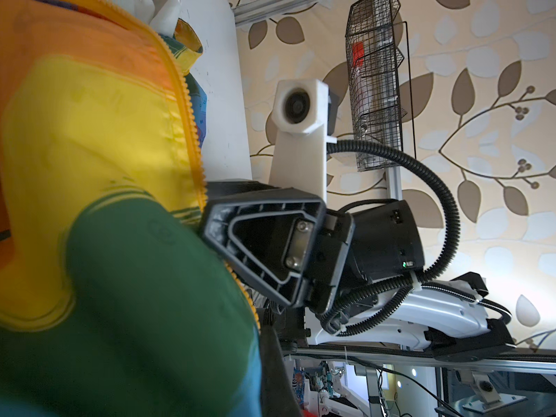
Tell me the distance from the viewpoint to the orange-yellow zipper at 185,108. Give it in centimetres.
9.4 cm
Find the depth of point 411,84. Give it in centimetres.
68.3 cm
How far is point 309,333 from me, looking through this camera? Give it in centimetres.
41.8 cm
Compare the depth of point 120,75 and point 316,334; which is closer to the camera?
point 120,75
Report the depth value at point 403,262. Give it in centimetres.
21.8 cm
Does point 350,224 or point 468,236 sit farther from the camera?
point 468,236
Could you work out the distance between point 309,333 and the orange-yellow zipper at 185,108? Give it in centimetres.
41.8 cm
